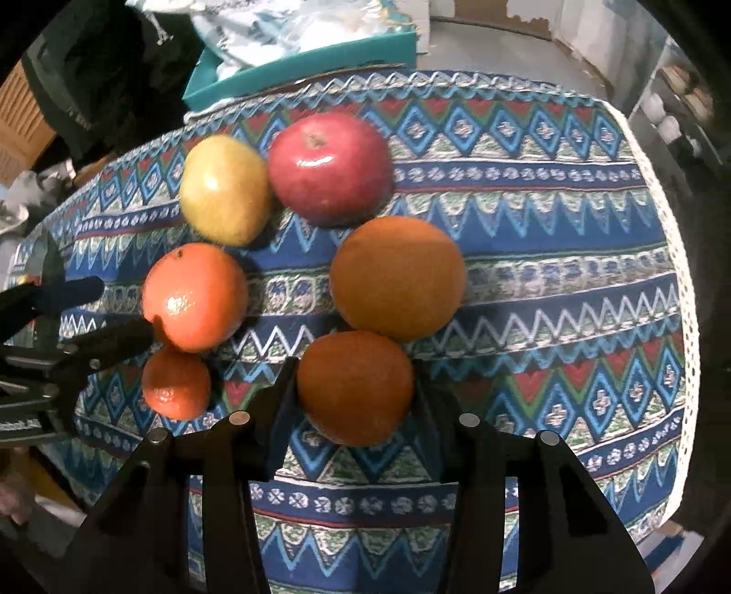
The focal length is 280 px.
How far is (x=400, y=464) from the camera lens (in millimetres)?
133

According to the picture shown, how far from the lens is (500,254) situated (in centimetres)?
15.8

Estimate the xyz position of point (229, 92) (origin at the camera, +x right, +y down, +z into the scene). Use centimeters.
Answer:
(-17.8, -29.2, 29.8)

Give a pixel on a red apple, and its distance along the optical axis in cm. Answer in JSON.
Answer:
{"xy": [329, 168], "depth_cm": 13.2}

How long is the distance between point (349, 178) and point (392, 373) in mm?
97

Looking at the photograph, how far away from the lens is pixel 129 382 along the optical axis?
16.9cm

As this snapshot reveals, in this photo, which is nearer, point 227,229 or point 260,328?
point 227,229

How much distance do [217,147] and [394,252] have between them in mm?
129

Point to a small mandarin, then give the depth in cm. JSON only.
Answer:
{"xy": [176, 383], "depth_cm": 12.9}

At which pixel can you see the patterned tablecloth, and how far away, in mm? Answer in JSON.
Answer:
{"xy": [548, 219], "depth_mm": 154}

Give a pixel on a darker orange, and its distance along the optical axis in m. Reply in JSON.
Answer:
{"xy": [355, 388], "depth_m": 0.088}

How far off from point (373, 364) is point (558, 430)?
13.1 cm

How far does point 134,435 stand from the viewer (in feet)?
0.511

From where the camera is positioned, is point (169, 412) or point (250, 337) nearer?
point (169, 412)

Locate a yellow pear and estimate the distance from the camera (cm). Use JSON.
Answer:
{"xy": [224, 189], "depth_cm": 14.1}

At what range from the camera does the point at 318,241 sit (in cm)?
18.1

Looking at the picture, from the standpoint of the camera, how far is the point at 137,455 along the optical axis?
5.2 cm

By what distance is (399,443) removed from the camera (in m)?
0.138

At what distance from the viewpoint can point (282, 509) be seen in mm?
127

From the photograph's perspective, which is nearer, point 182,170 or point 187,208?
point 187,208

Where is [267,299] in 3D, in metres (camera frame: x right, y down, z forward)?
(-0.055, 0.003, 0.176)

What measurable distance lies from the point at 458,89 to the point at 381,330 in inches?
8.06
